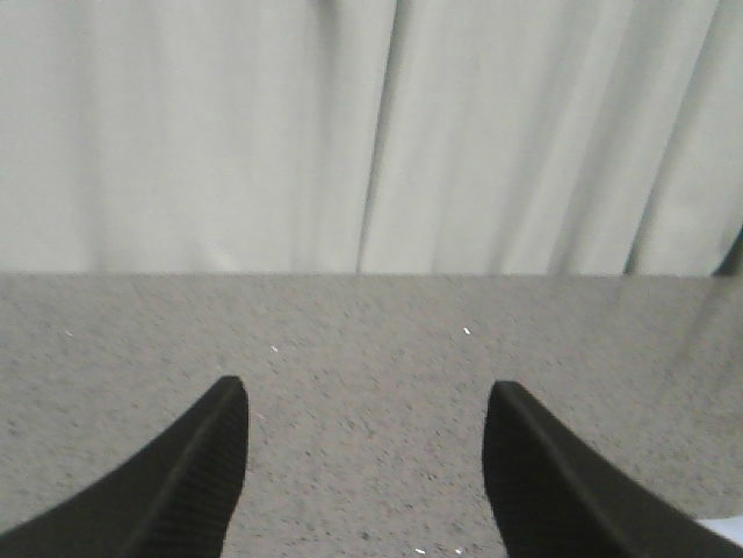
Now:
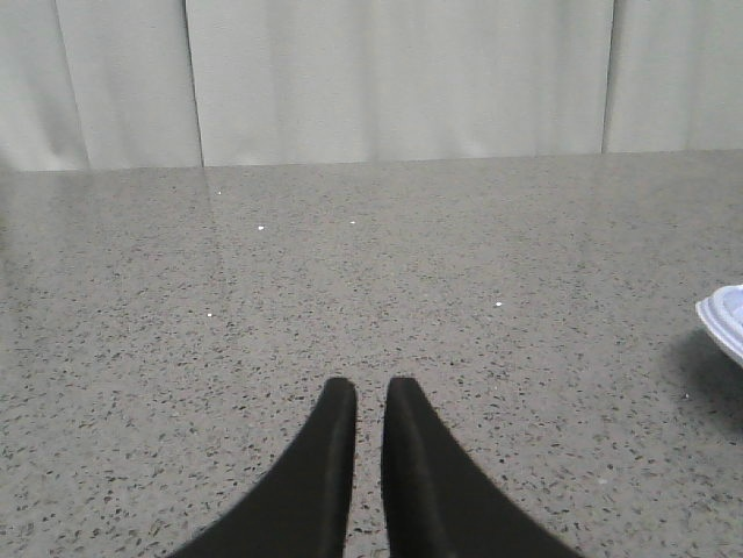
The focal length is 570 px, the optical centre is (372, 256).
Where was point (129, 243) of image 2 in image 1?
out of view
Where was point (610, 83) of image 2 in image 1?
[368, 208]
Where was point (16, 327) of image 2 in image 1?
out of view
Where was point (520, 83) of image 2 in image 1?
[277, 202]
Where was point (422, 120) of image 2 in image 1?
[160, 231]
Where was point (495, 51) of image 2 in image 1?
[250, 169]
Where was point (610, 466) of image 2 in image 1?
out of view
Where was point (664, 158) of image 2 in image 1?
[411, 285]
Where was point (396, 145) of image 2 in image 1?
[127, 255]
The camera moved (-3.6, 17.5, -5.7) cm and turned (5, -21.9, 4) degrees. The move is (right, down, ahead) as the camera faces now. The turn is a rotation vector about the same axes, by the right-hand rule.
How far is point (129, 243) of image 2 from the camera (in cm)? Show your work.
Match in image 1: out of view, so can't triangulate
Estimated depth ≈ 42.9 cm
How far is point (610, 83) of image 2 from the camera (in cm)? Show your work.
Match in image 1: (368, 208)
Lens distortion: small
Corrected for the turn = (368, 208) rotated by (-5, 21.9, -4) degrees = (594, 249)
Disparity in y = 249 - 83 = 166 px
Pixels from centre = 249 - 256 = -7 px
Depth = (focal length * move down - pixels from centre * move ahead) / disparity = (570 * 17.5 - (-7) * (-5.7)) / 166 = (9975 - 39.9) / 166 = 9935.1 / 166 = 59.9 cm
